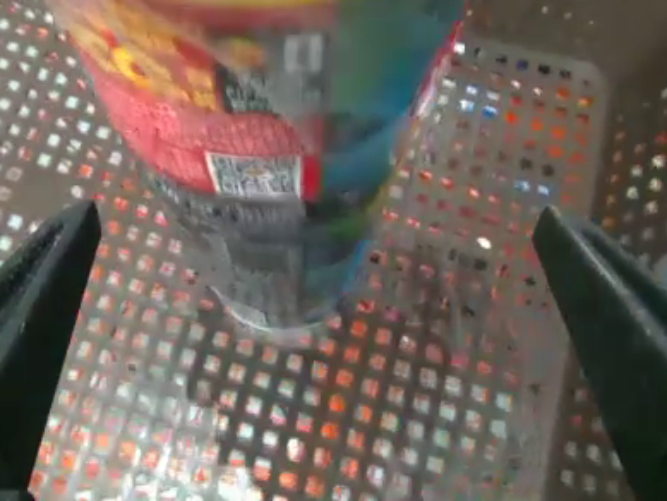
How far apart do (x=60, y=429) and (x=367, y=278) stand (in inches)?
5.65

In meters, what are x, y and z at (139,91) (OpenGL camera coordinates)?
(-0.023, 0.019, -0.064)

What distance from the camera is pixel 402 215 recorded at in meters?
0.26

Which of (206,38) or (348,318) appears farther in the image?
(348,318)

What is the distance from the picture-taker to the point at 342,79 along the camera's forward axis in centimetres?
6.2

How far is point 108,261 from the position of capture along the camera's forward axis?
0.24 meters

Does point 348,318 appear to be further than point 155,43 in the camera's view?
Yes

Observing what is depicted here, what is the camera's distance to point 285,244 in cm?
10.7

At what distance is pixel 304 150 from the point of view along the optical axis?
0.07 metres

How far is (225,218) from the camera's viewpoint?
9.6cm

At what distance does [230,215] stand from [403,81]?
3.9cm

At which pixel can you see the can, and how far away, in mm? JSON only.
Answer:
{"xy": [264, 127], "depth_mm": 67}

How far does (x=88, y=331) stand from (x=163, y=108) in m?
0.19

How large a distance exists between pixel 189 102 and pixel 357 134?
22 mm

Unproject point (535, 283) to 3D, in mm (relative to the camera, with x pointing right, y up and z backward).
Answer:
(88, -15, -258)

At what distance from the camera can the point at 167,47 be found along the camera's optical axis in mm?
55

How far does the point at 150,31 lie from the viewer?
0.174 feet

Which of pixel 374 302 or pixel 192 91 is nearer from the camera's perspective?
pixel 192 91
